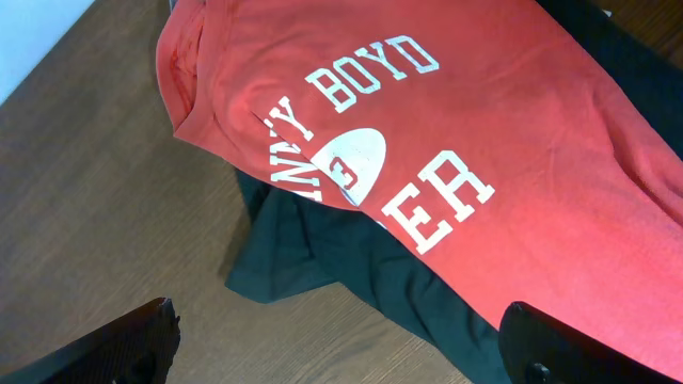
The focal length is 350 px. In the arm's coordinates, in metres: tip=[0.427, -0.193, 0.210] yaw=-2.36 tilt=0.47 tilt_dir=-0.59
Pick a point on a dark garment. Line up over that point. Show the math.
Dark garment: at (342, 256)
Going straight down, the gripper lands at: (362, 238)
Offset right in the image ≈ -0.018 m
Offset up in the image ≈ -0.016 m
Image right, in the arm's axes = (cos(yaw), sin(yaw)) = (cos(-2.36), sin(-2.36)) = (-0.710, -0.704)
Image up, in the arm's axes = (-sin(yaw), cos(yaw)) = (0.704, -0.710)
Move = offset right · image right + offset up · image up = -0.018 · (-0.710, -0.704) + (-0.016) · (0.704, -0.710) = (0.002, 0.024) m
Target = tip + move = (0.427, -0.193) + (0.002, 0.024) = (0.429, -0.169) m
Distance to move = √(0.002² + 0.024²) = 0.024 m
Lined up before the move (within 0.02 m)? 0.024 ≥ 0.02, so no
